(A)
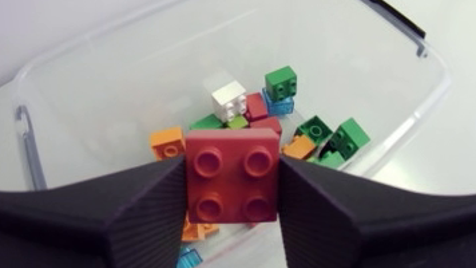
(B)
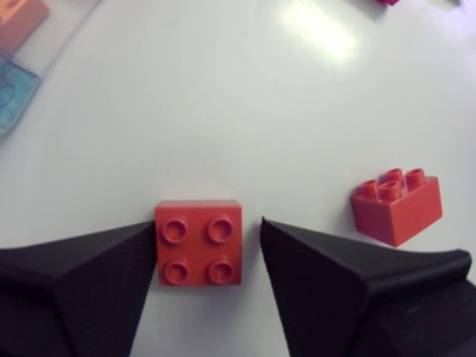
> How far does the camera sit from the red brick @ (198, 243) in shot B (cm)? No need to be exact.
Approx. 10cm
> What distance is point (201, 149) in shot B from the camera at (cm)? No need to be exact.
Approx. 12cm
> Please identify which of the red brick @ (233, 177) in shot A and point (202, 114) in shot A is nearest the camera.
The red brick @ (233, 177) in shot A
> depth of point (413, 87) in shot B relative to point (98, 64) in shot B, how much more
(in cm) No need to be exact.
Approx. 2cm
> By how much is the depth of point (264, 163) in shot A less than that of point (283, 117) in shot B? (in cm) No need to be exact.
2cm
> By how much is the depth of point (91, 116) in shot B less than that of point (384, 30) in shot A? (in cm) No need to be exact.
11cm
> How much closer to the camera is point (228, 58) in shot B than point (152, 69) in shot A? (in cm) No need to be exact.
13cm
